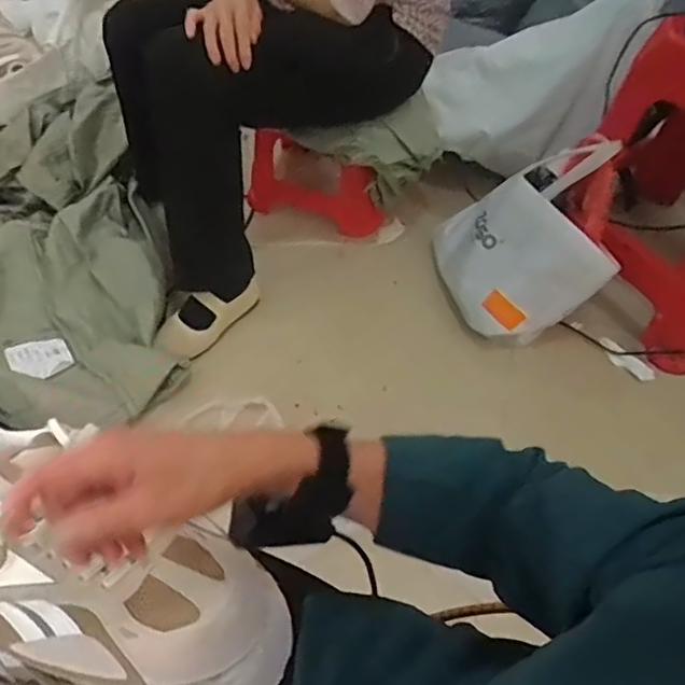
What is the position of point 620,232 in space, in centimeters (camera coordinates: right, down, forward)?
(46.0, -18.2, 104.0)

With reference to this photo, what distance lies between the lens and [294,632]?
0.453 meters

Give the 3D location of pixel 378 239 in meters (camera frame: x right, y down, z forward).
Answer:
(0.079, -0.225, 1.378)

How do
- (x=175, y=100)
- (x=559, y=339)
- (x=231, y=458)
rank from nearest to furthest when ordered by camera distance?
1. (x=231, y=458)
2. (x=175, y=100)
3. (x=559, y=339)

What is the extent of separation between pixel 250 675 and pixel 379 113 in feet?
3.331

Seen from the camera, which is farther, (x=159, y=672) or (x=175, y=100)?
(x=175, y=100)

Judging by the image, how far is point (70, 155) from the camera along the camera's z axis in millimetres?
1307

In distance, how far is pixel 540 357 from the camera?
1167 mm

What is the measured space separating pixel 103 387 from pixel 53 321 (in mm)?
199

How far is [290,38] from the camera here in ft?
3.860

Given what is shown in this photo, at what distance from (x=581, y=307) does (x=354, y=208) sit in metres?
0.509

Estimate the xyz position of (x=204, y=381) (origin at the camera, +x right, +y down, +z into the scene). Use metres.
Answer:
(-0.240, 0.068, 1.091)

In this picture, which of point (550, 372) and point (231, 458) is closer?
point (231, 458)

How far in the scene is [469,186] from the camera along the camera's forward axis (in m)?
1.350

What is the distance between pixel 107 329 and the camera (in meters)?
1.193

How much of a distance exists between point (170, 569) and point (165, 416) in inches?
26.30

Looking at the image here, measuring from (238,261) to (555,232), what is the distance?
56.3cm

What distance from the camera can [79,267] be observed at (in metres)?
1.178

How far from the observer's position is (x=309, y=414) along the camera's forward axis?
1089 mm

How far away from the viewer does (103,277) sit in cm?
123.0

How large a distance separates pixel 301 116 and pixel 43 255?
566 millimetres

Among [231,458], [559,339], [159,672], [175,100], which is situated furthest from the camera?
[559,339]

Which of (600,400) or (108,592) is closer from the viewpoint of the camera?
(108,592)
